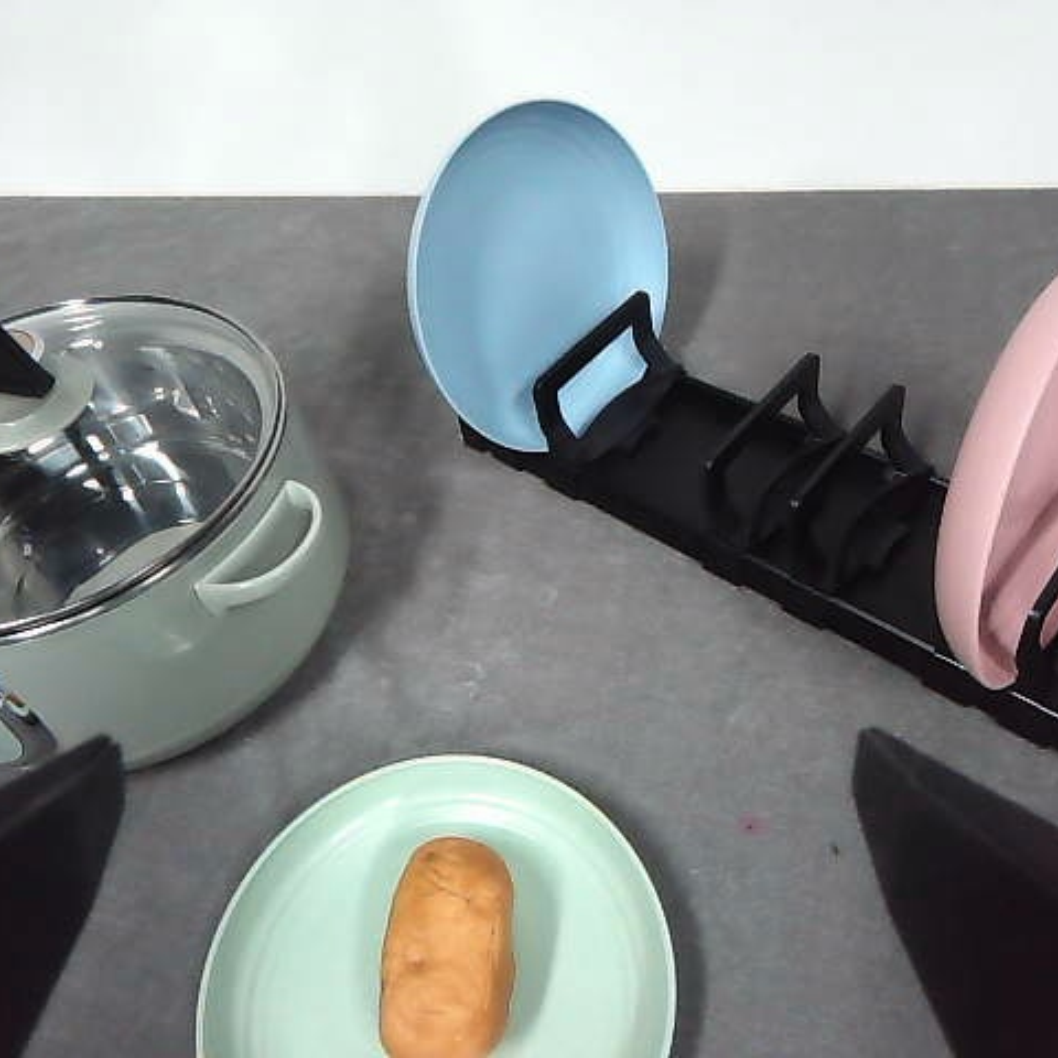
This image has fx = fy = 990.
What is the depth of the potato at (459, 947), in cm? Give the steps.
Physical span ≈ 5.1 cm
Opposite edges: (384, 947), (512, 947)
Span in pixels = 512 − 384 = 128 px
Depth = focal length × physical span ÷ span in pixels = 990 × 5.1 ÷ 128 = 39.4 cm
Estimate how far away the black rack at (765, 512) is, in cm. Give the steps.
Physical span ≈ 13.0 cm
Opposite edges: (784, 608), (900, 388)
Span in pixels = √((900 − 784)² + (608 − 388)²) = 249 px
Depth = focal length × physical span ÷ span in pixels = 990 × 13.0 ÷ 249 = 51.7 cm
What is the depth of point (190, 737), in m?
0.50
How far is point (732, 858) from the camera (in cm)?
45.1
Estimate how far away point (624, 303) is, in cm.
60.5
